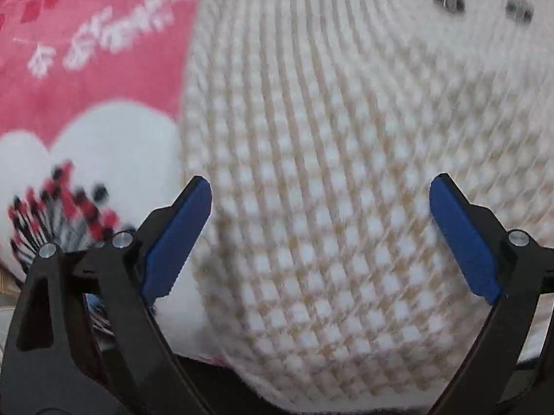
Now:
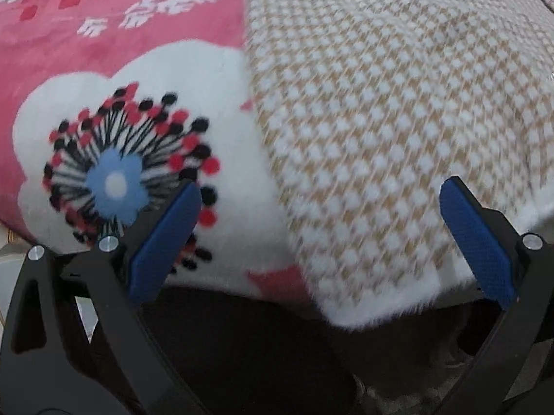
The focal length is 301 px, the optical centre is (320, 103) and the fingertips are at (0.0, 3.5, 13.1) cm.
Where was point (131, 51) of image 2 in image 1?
[69, 109]
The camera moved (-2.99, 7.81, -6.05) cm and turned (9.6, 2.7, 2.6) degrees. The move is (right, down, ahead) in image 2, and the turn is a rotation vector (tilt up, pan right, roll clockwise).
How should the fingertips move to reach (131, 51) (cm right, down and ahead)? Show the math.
Same point in image 1: (69, 109)
Lens distortion: too large to triangulate
Depth by eye ≈ 20.2 cm
Right of the camera ≈ -15.1 cm
Down from the camera ≈ -4.1 cm
Offset = (right, down, depth) − fingertips = (-15.1, -4.1, 20.2) − (0.0, 3.5, 13.1) = (-15.1, -7.6, 7.1) cm
Between the fingers? no
